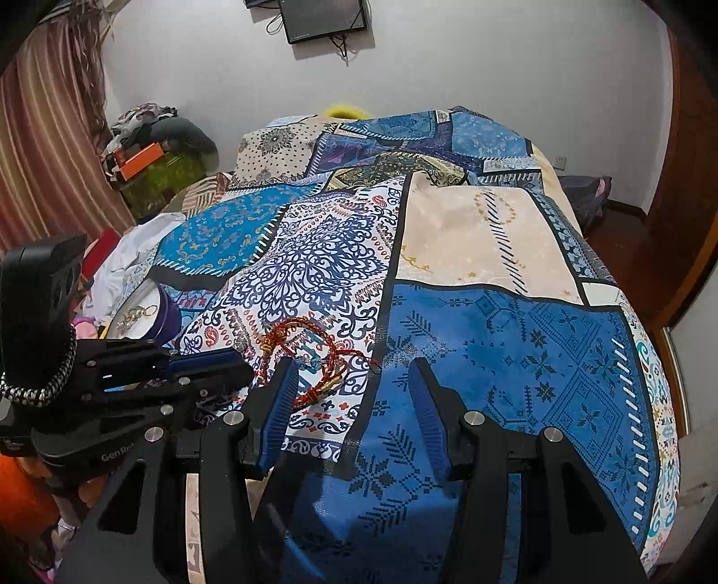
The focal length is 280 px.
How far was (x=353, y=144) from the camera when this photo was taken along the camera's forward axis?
61.7cm

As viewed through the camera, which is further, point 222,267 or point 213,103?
point 213,103

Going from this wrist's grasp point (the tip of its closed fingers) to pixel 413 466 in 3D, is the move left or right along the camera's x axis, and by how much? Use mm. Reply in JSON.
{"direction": "right", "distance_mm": 27}

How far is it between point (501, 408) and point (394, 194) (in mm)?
228

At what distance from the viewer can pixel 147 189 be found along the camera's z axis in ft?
4.080

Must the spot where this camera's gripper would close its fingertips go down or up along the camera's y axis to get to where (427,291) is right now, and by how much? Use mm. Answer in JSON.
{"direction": "up", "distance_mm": 41}

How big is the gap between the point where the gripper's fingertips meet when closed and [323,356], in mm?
40

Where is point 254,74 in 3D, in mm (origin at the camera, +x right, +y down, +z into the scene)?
(-530, -1241, 1101)

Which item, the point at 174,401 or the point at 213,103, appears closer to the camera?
the point at 174,401

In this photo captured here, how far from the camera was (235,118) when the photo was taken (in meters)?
1.320

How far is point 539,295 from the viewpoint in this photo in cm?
18.0

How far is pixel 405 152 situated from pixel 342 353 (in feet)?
1.494

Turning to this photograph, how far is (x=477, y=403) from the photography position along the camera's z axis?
12.6cm

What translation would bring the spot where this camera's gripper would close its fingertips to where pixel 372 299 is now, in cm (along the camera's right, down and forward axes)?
(1.4, -3.5, 5.8)

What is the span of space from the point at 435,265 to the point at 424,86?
4.453ft

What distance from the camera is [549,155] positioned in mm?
1121

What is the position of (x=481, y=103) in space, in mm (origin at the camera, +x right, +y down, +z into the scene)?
(676, -994, 1040)

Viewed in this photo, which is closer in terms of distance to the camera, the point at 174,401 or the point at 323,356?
the point at 174,401

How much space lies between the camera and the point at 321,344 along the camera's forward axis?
172 mm

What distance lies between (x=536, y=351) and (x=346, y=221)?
0.193m

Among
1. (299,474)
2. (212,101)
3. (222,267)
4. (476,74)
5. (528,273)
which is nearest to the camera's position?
(299,474)

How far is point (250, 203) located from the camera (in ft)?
1.409

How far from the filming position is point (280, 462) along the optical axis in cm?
10.8

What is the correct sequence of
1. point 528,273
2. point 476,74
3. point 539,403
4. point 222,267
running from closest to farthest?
point 539,403
point 528,273
point 222,267
point 476,74

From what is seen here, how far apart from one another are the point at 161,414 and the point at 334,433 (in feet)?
0.278

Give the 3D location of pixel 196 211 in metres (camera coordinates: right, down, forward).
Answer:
(-0.604, -0.338, 0.938)

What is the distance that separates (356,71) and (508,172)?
1.126 m
